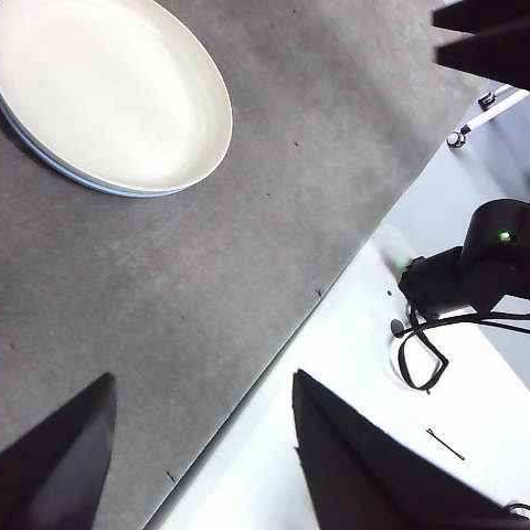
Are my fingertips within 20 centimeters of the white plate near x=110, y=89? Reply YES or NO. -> NO.
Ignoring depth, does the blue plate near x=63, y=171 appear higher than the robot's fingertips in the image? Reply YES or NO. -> YES.
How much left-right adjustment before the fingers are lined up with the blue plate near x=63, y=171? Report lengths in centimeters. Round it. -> 11 to the left
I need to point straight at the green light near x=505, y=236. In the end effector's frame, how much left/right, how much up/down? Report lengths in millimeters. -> 265 to the right; 62 down
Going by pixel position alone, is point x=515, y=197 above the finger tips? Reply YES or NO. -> YES.
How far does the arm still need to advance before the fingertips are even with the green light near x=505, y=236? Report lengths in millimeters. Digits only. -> 324
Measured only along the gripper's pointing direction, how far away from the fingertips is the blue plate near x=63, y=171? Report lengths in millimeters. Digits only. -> 264
